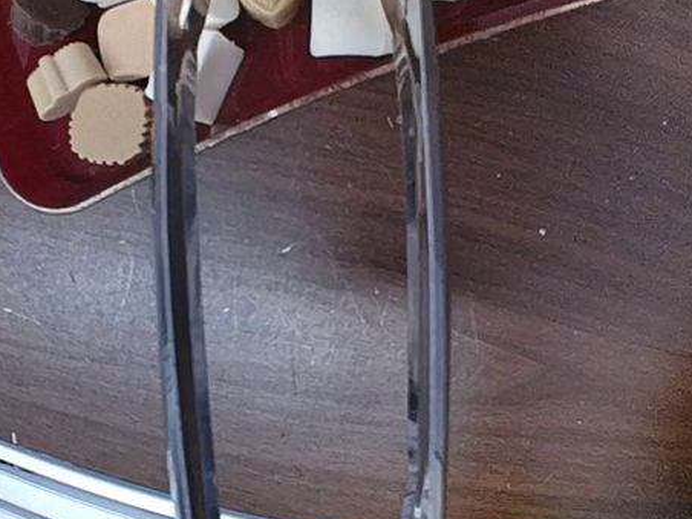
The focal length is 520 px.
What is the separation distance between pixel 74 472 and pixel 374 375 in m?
0.15

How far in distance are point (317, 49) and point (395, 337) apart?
101mm

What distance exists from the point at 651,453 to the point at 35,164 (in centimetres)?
27.5

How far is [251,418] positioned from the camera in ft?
0.63

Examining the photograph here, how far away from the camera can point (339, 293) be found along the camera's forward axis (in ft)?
0.59

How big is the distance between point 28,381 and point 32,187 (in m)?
0.09

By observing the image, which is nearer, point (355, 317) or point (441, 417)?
point (441, 417)

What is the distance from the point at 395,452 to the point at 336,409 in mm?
30

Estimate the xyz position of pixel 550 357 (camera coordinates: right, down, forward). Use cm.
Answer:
(7.7, 3.6, 18.3)

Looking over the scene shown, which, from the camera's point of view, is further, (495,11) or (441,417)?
(495,11)

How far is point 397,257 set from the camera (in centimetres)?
17.7

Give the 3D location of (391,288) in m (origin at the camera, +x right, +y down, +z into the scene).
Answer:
(0.016, 0.010, 0.179)

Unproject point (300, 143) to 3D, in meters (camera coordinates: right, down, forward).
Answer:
(-0.015, -0.039, 0.169)

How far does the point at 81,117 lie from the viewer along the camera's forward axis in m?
0.15

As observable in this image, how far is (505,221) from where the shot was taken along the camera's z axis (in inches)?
6.79

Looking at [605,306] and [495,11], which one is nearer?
[495,11]

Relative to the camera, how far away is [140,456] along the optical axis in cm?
20.1

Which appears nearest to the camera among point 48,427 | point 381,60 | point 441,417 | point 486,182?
point 441,417

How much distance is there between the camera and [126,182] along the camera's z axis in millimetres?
153

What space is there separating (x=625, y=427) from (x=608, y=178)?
0.10m

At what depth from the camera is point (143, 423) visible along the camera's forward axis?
7.73 inches

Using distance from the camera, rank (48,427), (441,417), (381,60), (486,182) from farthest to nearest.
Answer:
(48,427), (486,182), (381,60), (441,417)

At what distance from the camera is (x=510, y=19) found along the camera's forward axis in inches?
5.57
